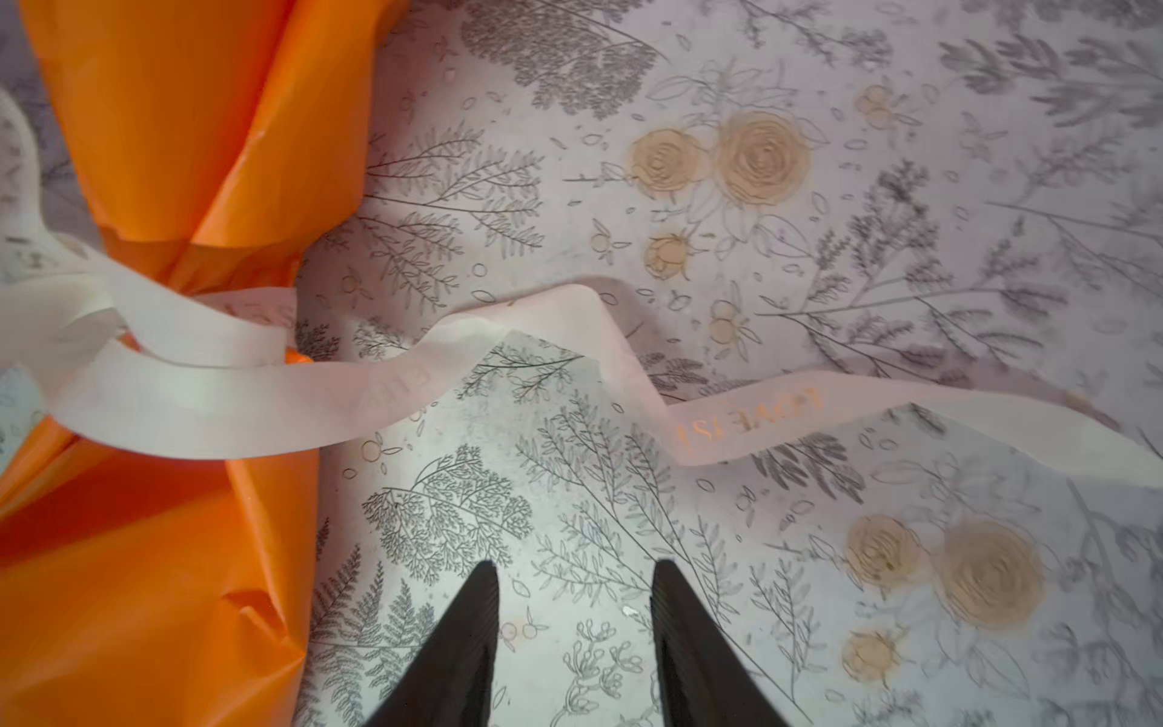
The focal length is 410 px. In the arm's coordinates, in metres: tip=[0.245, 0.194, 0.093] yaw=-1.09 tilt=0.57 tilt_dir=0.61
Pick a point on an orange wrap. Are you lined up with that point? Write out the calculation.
Orange wrap: pixel (212, 99)
Where the gripper would land: (586, 498)
Offset right in the image ≈ -0.100 m
Offset up in the image ≈ 0.119 m
Image right, in the arm's axes = (cos(yaw), sin(yaw)) = (cos(-1.09), sin(-1.09)) = (0.462, -0.887)
Image up, in the arm's axes = (-sin(yaw), cos(yaw)) = (0.887, 0.462)
Move = offset right × image right + offset up × image up = -0.100 × (0.462, -0.887) + 0.119 × (0.887, 0.462) = (0.059, 0.144) m
Goal = tip + move = (0.245, 0.194) + (0.059, 0.144) = (0.304, 0.338) m
Length of the move = √(0.059² + 0.144²) = 0.156 m
Lined up (within 0.02 m)? 0.156 ≥ 0.02, so no
